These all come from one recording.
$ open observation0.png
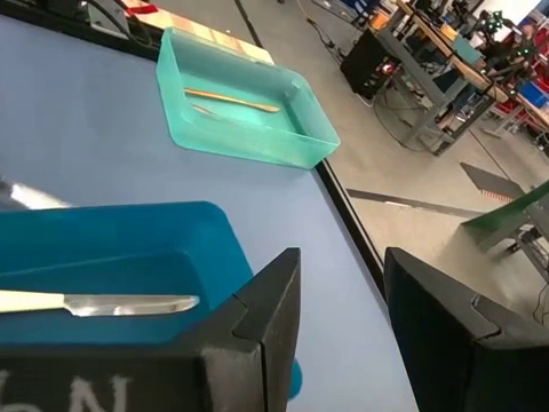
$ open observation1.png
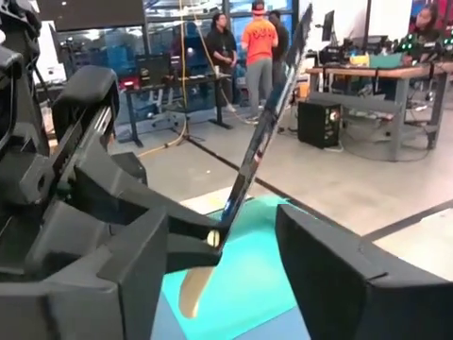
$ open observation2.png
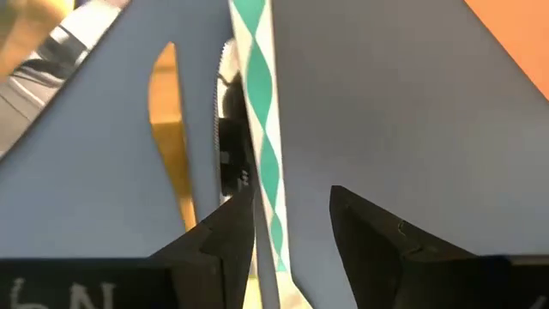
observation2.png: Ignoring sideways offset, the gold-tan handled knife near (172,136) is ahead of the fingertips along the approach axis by 2.5 cm.
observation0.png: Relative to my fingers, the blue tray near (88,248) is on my left.
